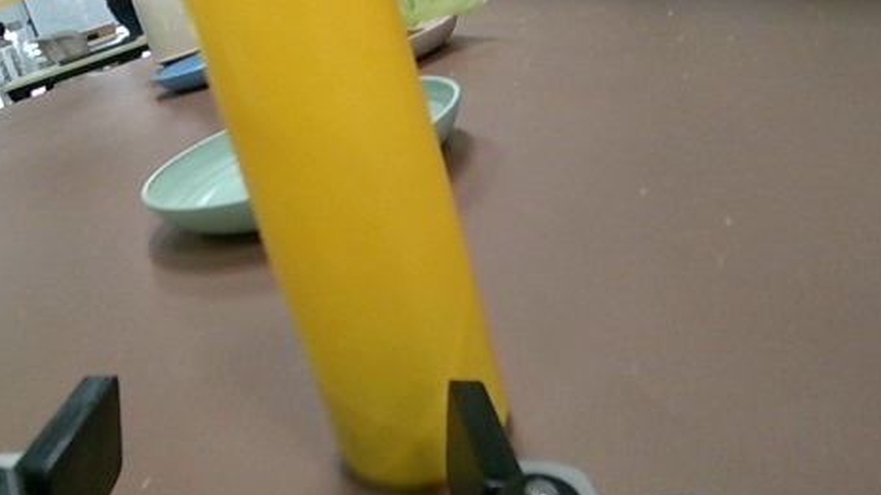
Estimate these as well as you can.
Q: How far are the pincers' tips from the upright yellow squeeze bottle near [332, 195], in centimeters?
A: ~4.9 cm.
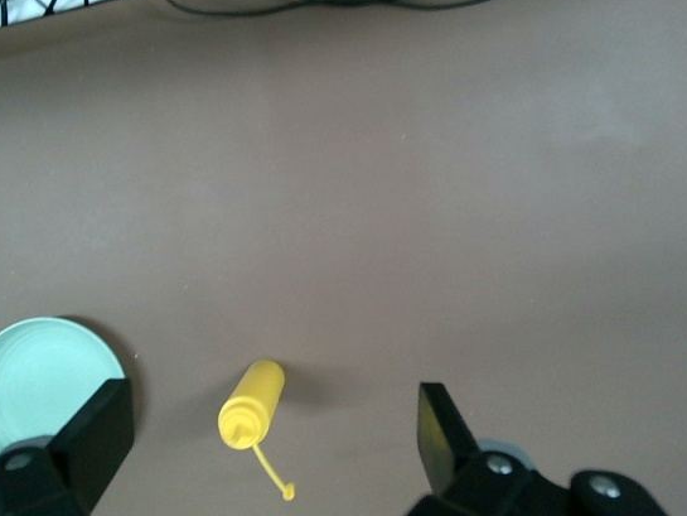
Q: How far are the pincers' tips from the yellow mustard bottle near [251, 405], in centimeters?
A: ~31.1 cm.
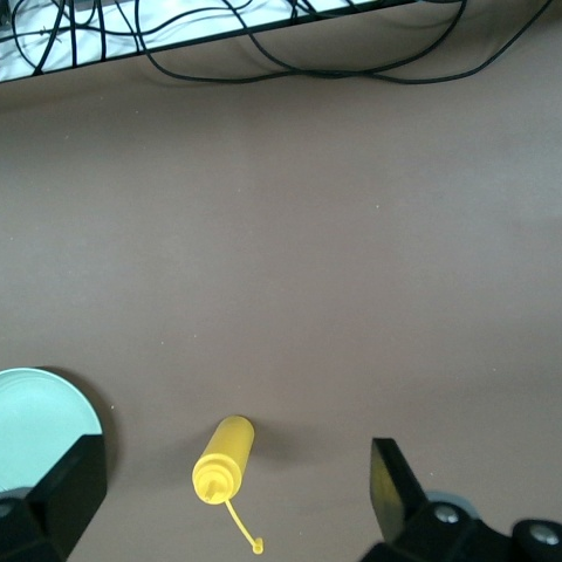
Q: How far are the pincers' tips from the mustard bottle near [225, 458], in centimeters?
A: ~29.6 cm.
